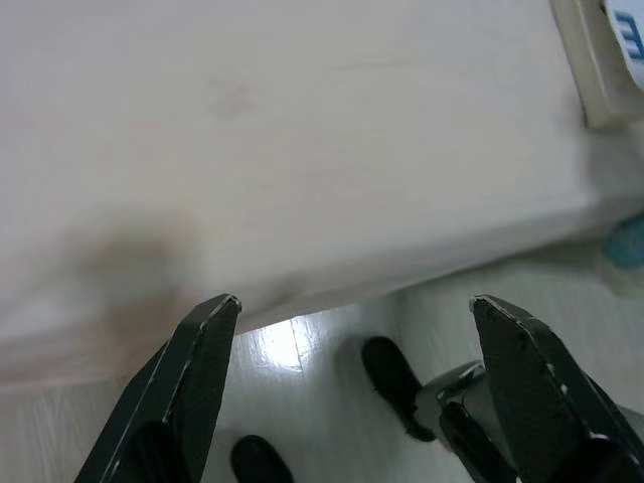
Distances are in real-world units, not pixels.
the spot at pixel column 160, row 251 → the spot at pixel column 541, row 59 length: 29 cm
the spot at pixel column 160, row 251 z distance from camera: 20 cm
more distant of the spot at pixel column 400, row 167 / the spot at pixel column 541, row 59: the spot at pixel column 541, row 59
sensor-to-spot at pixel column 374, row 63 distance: 25 cm
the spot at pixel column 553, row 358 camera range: 8 cm
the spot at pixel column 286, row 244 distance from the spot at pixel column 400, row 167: 8 cm
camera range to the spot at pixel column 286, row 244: 22 cm
